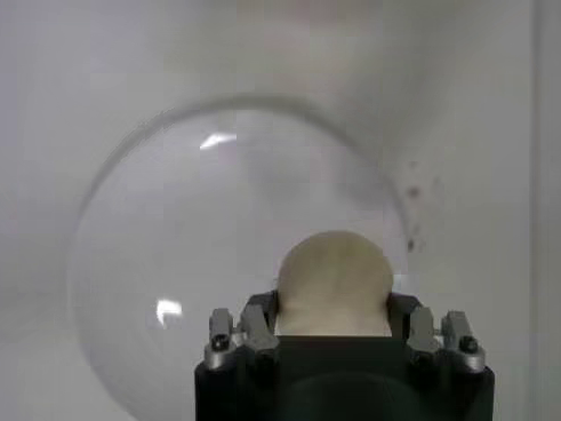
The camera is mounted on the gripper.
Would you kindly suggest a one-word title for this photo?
Grasp
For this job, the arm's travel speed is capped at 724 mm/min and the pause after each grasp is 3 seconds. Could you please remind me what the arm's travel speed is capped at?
The arm's travel speed is capped at 724 mm/min.
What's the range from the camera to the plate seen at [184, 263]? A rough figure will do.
37 centimetres
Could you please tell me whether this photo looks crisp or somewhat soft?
The photo looks somewhat soft, with little fine detail.
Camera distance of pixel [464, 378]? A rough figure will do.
14 centimetres
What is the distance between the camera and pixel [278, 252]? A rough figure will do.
38 centimetres
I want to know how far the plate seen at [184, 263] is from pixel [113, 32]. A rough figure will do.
23 centimetres
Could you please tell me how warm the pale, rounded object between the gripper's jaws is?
I'm sorry, but I can't tell its temperature from a photo.
